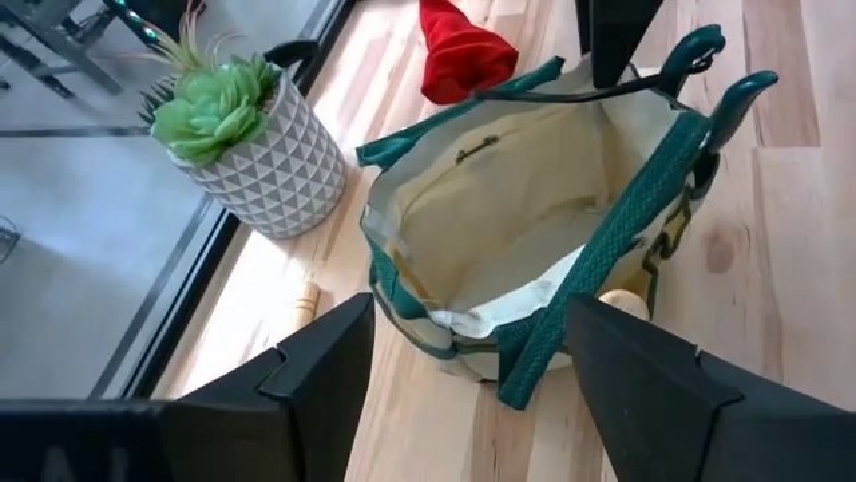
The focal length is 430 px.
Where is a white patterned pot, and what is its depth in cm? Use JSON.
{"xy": [274, 180], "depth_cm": 39.5}
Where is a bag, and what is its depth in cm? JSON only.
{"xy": [539, 188], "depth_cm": 32.1}
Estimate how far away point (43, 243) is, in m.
2.512
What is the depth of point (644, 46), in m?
0.441
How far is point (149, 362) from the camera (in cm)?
42.4
